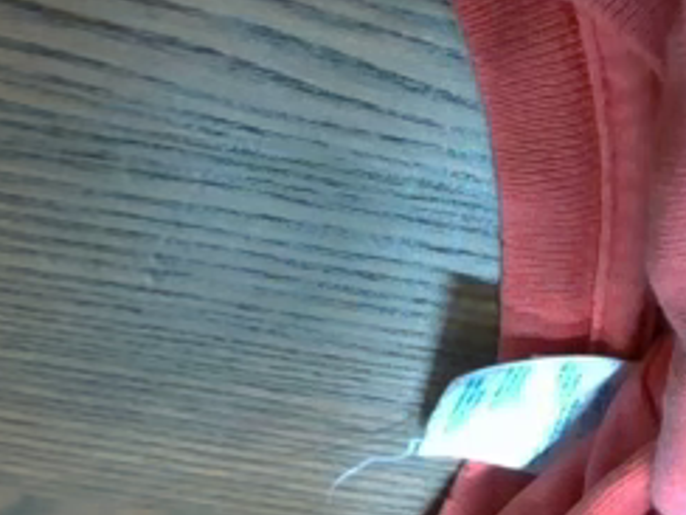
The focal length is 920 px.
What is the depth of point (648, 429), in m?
0.140
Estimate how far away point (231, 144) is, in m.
0.126
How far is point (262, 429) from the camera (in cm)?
16.8
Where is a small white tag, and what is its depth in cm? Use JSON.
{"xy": [524, 406], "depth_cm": 15.3}
